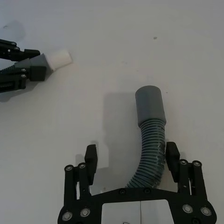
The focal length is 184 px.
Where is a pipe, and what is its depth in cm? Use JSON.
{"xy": [151, 140], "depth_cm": 16.8}
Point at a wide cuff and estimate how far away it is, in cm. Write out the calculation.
Pixel: (150, 105)
Endpoints: (136, 106), (162, 103)
Size in pixels = √((162 − 136)² + (106 − 103)²) = 26 px
Actual size ≈ 2.6 cm
Depth = focal length × actual size ÷ size in pixels = 184 × 2.6 ÷ 26 = 18.4 cm
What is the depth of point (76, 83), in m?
0.236
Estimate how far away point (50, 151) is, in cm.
20.2
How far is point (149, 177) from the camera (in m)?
0.158
